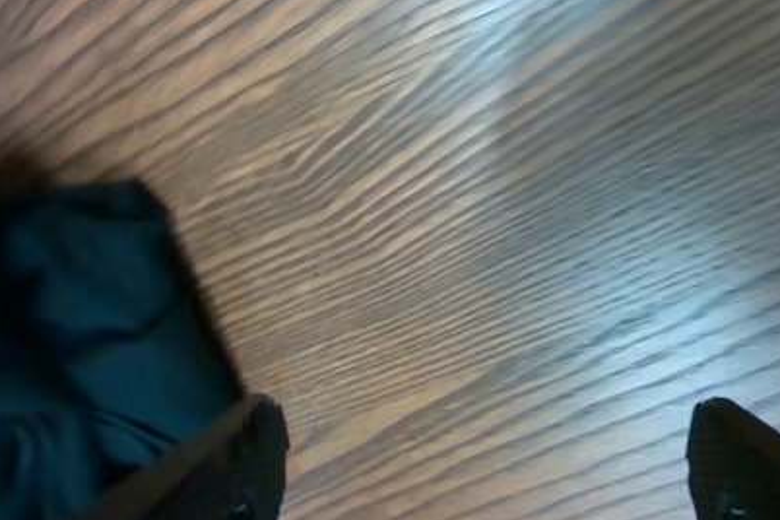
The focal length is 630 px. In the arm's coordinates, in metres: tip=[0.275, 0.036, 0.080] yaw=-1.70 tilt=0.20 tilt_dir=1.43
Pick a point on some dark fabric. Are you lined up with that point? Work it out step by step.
Dark fabric: pixel (49, 365)
Going straight down, the gripper lands at: (552, 194)
Offset right in the image ≈ -0.166 m
Offset up in the image ≈ -0.071 m
Image right, in the arm's axes = (cos(yaw), sin(yaw)) = (cos(-1.70), sin(-1.70)) = (-0.129, -0.992)
Image up, in the arm's axes = (-sin(yaw), cos(yaw)) = (0.992, -0.129)
Move = offset right × image right + offset up × image up = -0.166 × (-0.129, -0.992) + (-0.071) × (0.992, -0.129) = (-0.049, 0.174) m
New position = tip + move = (0.275, 0.036) + (-0.049, 0.174) = (0.226, 0.210) m
Distance to move = √((-0.049)² + 0.174²) = 0.181 m
Lined up (within 0.02 m)? 0.181 ≥ 0.02, so no
